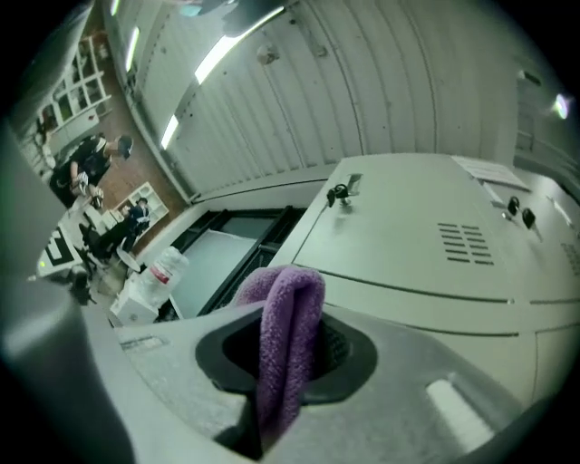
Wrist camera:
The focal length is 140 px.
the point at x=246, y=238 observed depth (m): 1.780
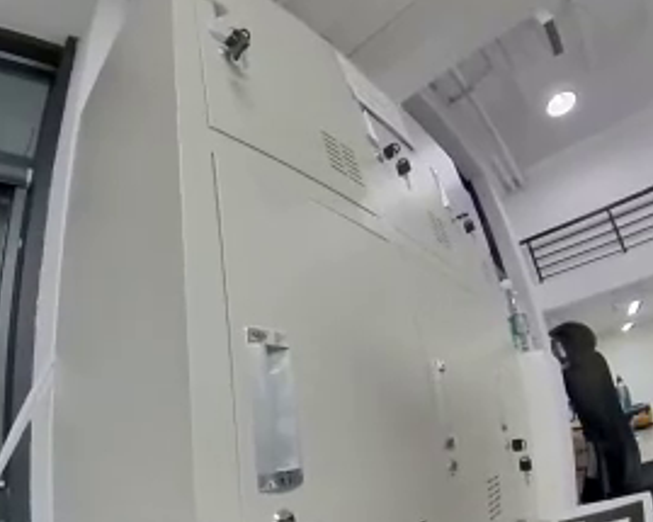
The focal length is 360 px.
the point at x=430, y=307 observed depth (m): 0.522
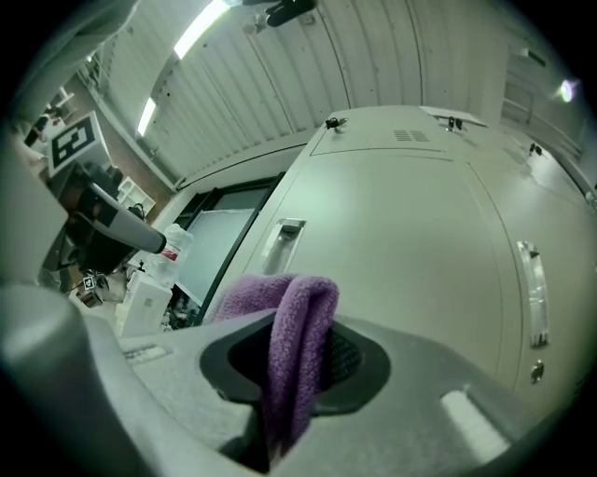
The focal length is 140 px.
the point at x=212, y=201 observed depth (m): 2.575
